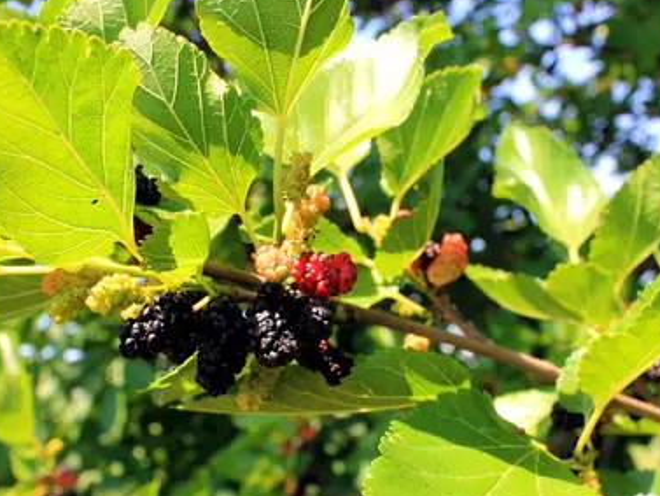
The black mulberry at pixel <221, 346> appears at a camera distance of 0.235 meters.
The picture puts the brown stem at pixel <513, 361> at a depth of 0.281 meters.
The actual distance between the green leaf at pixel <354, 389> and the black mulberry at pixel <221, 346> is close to 0.032 meters.
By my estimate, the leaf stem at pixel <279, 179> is 0.243 meters from the camera.
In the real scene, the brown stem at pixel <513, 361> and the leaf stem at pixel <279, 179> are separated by 0.077 meters, point to point.
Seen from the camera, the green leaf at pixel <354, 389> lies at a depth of 0.250 meters.
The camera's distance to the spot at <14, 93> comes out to 0.202 meters.
